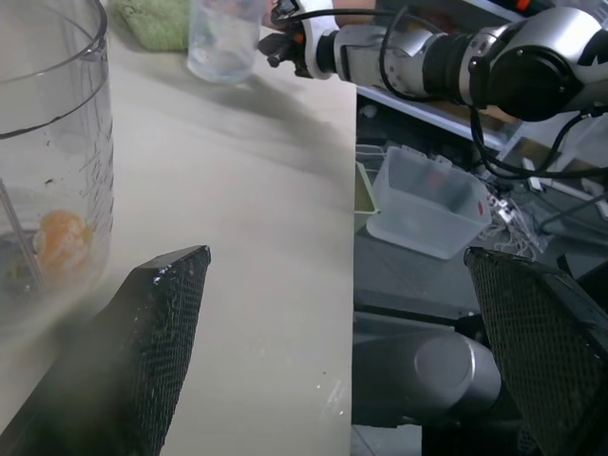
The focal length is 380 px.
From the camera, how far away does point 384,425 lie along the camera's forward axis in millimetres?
401

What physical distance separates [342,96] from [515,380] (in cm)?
52.6

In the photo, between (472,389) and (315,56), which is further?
(315,56)

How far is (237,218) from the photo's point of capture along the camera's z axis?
33.6 cm

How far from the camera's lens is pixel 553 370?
0.217 ft

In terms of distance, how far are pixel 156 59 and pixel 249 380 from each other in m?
0.412

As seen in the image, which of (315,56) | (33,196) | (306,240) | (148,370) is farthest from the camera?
(315,56)

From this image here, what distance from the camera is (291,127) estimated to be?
0.455 metres

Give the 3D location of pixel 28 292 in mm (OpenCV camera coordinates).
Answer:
(-147, 34, 198)

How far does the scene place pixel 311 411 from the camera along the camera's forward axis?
244mm

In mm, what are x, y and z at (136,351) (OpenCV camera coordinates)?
(-26, 19, 59)

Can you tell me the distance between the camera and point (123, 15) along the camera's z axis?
473 mm

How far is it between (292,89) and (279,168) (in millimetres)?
177

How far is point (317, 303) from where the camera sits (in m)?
0.301

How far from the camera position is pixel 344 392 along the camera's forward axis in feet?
0.845

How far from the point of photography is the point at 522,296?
77 millimetres

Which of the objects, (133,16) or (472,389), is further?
(133,16)

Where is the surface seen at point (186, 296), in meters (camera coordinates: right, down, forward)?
(-0.025, 0.015, 0.081)

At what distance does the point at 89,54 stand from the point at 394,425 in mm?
416

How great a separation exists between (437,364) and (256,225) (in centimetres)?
22.8

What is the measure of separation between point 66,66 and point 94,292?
180 mm

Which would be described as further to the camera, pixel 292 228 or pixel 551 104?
pixel 292 228

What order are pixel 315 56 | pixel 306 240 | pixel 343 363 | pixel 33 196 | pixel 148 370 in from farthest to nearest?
pixel 315 56 → pixel 306 240 → pixel 343 363 → pixel 33 196 → pixel 148 370
